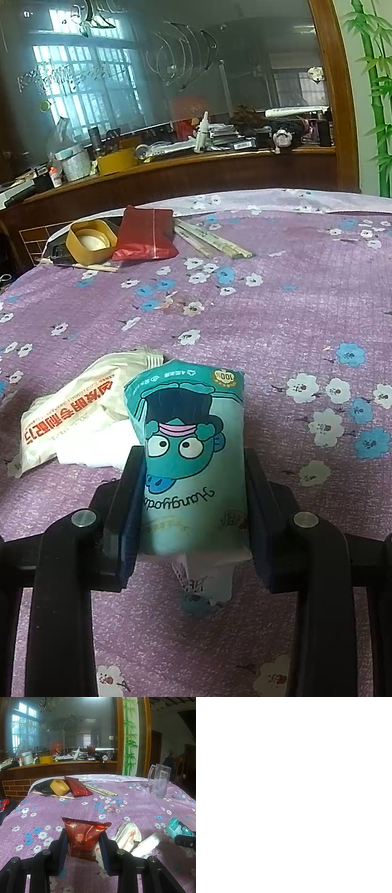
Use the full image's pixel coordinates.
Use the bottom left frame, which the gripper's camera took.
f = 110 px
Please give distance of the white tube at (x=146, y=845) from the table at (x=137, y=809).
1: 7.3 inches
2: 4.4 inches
1
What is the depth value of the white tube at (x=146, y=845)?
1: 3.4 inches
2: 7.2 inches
2
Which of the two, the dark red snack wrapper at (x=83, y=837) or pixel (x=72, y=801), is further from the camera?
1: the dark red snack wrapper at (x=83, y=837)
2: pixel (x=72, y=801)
2
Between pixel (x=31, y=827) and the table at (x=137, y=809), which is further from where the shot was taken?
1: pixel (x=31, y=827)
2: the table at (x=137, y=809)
2
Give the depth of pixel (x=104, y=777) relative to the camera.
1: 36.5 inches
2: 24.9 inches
2
